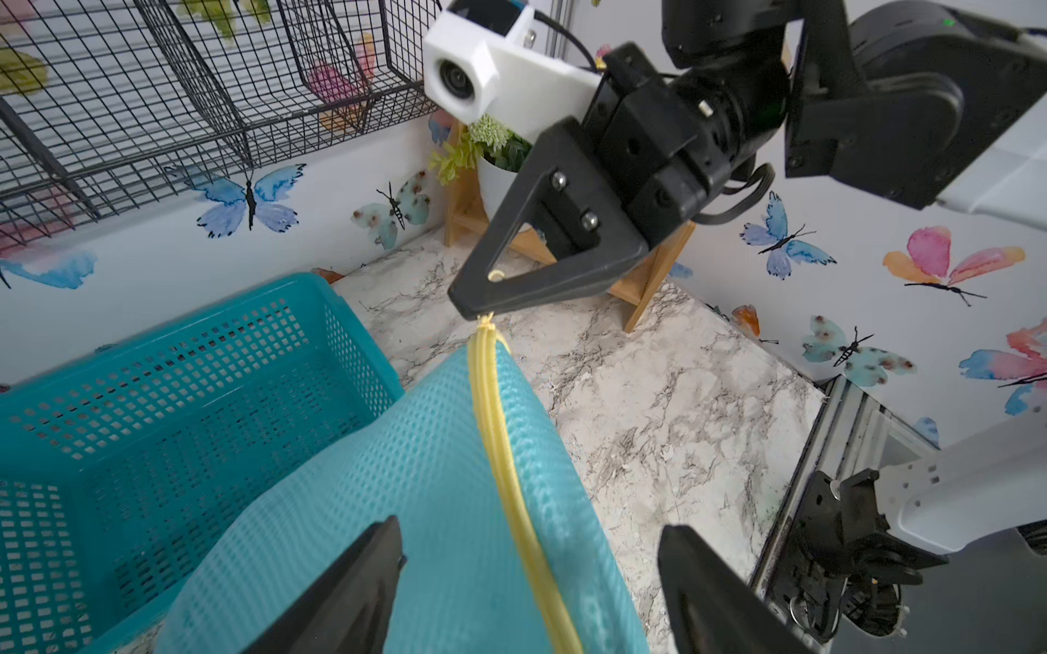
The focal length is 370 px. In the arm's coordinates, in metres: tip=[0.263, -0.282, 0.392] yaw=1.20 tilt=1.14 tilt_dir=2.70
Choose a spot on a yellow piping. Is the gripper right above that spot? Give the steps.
Yellow piping: at (505, 470)
Where the gripper would land: (522, 550)
Gap right in the picture ≈ -0.006 m
Gap up in the picture ≈ 0.020 m
Picture right, in the arm's axes = (cos(yaw), sin(yaw)) = (cos(1.20), sin(1.20)) = (0.362, 0.932)
Picture up, in the arm's axes = (-sin(yaw), cos(yaw)) = (-0.932, 0.362)
Move = gap right × picture right + gap up × picture up = -0.006 × (0.362, 0.932) + 0.020 × (-0.932, 0.362) = (-0.021, 0.002) m
Target = tip + move = (0.263, -0.282) + (-0.021, 0.002) = (0.242, -0.280) m
Length of the move = √((-0.021)² + 0.002²) = 0.021 m
Lined up (within 0.02 m)? 0.021 ≥ 0.02, so no
